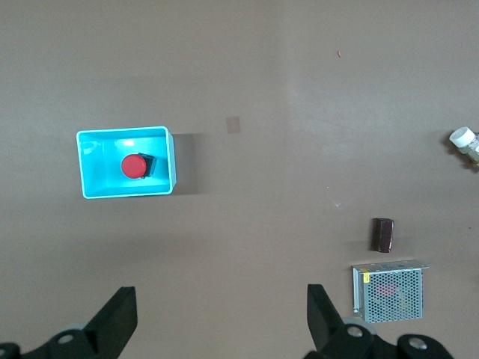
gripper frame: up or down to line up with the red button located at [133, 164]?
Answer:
up
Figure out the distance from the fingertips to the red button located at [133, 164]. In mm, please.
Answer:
340 mm
